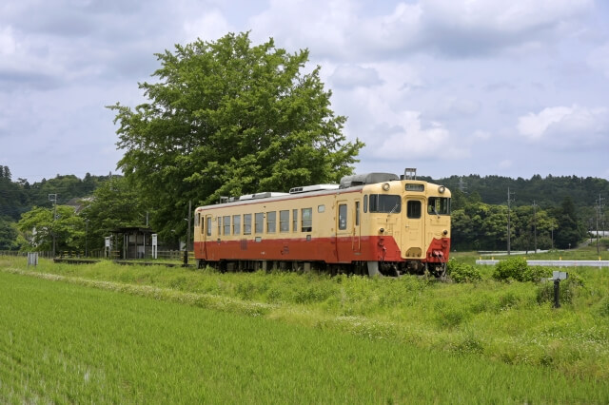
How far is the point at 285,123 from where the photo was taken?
43438 millimetres

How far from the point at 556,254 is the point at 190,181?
97.6 feet

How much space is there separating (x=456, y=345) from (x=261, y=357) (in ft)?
9.81

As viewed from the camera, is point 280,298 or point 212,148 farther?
point 212,148

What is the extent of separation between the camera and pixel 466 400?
748 cm

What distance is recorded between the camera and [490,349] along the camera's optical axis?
35.2ft

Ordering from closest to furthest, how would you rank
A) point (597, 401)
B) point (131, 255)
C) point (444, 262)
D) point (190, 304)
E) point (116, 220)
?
point (597, 401), point (190, 304), point (444, 262), point (131, 255), point (116, 220)

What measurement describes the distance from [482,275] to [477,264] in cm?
649

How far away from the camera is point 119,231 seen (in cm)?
5700

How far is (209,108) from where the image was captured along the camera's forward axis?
147 feet

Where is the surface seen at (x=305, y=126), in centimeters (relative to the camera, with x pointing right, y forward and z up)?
(8, 4406, 438)

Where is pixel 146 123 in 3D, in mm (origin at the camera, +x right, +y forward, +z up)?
(-9445, 45344, 4737)

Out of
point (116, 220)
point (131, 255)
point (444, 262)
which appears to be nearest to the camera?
point (444, 262)

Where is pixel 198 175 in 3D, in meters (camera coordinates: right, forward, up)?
(-5.82, 41.75, 1.49)

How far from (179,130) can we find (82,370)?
36.6 m

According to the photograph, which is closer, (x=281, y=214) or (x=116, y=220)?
(x=281, y=214)

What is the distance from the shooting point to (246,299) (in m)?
21.1

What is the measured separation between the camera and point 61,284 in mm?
29719

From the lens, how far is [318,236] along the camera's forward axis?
82.8 ft

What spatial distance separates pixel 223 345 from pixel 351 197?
41.2 ft

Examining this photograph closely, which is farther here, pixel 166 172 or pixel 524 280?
pixel 166 172

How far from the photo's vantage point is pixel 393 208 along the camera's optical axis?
2289cm

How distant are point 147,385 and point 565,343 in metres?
5.70
